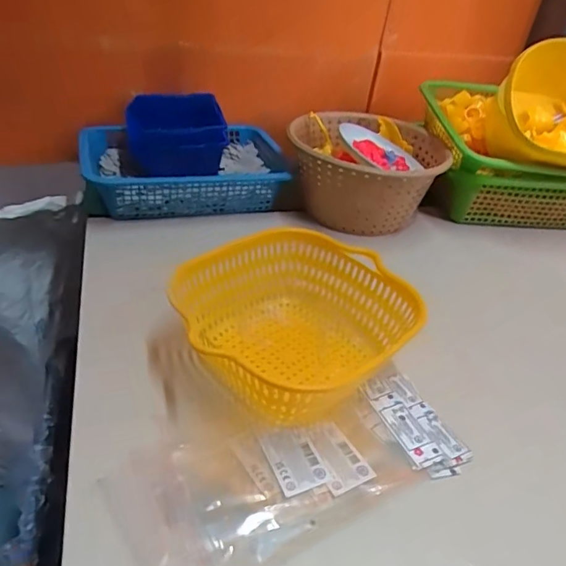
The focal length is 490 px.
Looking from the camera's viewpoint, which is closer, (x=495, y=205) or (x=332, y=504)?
(x=332, y=504)

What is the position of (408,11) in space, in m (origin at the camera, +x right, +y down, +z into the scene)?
(0.216, -0.470, 0.849)

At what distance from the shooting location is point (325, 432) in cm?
41.0

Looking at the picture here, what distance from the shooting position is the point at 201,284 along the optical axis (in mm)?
466

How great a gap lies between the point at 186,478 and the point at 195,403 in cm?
7.5

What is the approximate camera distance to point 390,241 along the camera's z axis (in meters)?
0.70

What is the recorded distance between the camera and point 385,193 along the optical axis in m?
0.63

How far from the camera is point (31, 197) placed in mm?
750

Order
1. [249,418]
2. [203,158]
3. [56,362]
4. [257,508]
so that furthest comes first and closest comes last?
[56,362] → [203,158] → [249,418] → [257,508]

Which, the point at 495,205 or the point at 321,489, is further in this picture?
the point at 495,205

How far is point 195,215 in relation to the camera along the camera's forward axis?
694 millimetres

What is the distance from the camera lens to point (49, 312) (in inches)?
34.02

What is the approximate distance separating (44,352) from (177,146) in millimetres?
448

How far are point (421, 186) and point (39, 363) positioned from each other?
2.284ft

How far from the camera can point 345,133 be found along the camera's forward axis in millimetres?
711

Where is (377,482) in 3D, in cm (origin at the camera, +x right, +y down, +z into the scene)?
(7.3, 15.3, 37.7)

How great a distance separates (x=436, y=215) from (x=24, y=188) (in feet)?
2.10

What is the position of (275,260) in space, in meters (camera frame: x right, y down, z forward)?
(-0.008, -0.024, 0.524)

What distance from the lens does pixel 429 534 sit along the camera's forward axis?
0.36 m

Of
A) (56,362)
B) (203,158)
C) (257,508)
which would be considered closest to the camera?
(257,508)

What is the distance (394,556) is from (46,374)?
71.5cm

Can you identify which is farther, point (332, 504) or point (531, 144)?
point (531, 144)

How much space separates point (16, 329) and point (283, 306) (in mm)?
502
